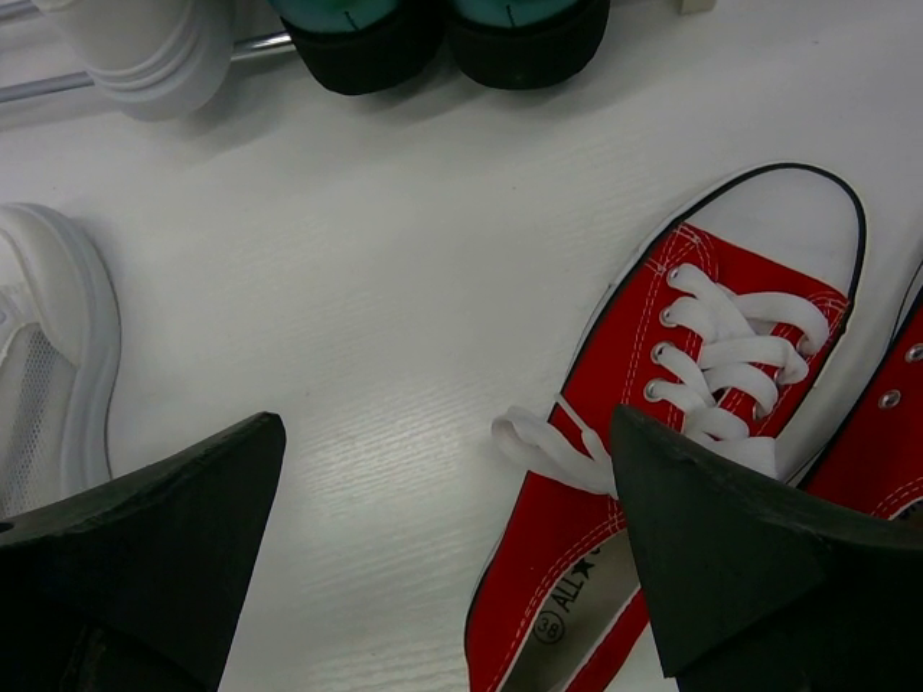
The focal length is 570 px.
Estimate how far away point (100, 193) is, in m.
0.34
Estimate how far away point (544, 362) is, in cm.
26.9
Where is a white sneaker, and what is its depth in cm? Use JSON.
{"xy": [59, 313], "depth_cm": 29.1}
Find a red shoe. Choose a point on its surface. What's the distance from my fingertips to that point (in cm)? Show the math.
Where the fingertips would meet: at (444, 423), depth ~ 14.9 cm
Red shoe: at (713, 338), depth ~ 20.4 cm
Ahead = object depth - fingertip depth = 20.4 - 14.9 = 5.5 cm
Right of the fingertips ~ 9.5 cm
Down from the fingertips ~ -2.4 cm
Total distance = sqrt(ahead**2 + right**2 + down**2) = sqrt(5.5**2 + 9.5**2 + (-2.4)**2) = 11.2 cm
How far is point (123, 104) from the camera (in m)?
0.28
